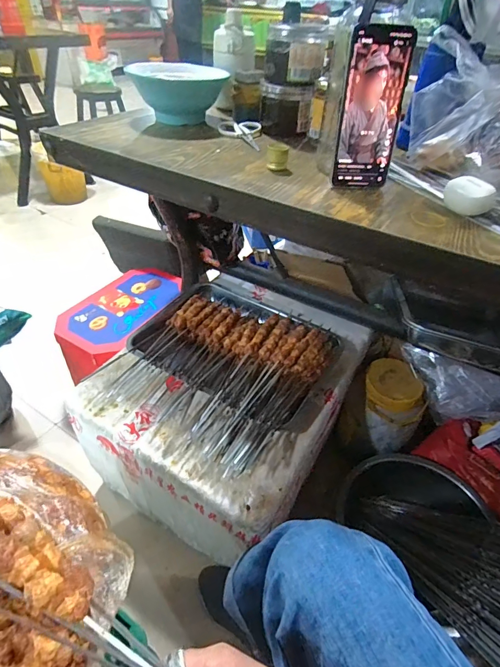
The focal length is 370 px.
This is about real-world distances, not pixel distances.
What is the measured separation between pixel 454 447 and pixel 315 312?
435 millimetres

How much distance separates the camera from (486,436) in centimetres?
82.0

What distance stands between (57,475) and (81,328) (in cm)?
53.6

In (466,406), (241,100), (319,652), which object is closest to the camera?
(319,652)

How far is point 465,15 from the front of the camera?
19.69 inches

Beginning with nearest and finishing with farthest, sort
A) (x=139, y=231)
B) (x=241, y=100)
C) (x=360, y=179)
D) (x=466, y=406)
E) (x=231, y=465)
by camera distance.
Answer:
(x=360, y=179) → (x=231, y=465) → (x=241, y=100) → (x=466, y=406) → (x=139, y=231)

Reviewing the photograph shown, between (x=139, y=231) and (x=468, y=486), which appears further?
(x=139, y=231)

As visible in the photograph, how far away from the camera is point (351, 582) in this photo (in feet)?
1.103

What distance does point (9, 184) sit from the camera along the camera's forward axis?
2.338 m

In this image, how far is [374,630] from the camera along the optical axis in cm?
31.8

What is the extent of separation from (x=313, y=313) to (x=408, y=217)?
0.471 meters

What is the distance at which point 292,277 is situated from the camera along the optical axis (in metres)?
0.882

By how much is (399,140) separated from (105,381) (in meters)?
0.666

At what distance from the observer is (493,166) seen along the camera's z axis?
0.458 m

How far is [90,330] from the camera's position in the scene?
922 mm

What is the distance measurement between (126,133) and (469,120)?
0.499m

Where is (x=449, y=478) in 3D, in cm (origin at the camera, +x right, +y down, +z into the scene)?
(43.6, 31.7, 82.1)

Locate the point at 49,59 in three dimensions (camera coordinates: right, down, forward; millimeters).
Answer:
(-873, -1189, 1631)

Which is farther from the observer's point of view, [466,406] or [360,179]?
[466,406]

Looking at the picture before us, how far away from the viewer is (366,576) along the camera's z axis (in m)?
0.343

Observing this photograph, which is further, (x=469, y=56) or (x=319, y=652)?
(x=469, y=56)

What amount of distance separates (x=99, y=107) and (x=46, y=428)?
178.3 centimetres

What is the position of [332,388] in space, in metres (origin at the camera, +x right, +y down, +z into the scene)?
(0.161, 0.107, 0.729)
